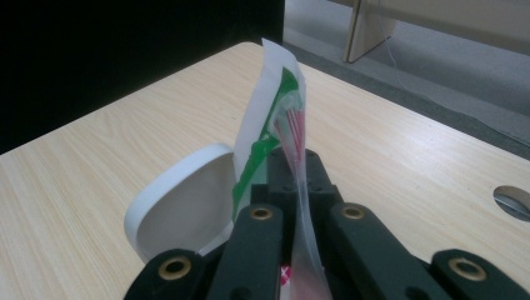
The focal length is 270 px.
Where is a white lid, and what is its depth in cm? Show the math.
Position in the image: (179, 211)
Edge pixels: (133, 247), (234, 180)
Apparent size = √((234 − 133)² + (247 − 180)²) = 121 px
Real size ≈ 6.3 cm
Depth = focal length × real size ÷ apparent size = 270 × 6.3 ÷ 121 = 14.1 cm
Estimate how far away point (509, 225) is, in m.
0.298
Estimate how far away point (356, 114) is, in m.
0.434
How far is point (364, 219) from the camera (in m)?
0.068
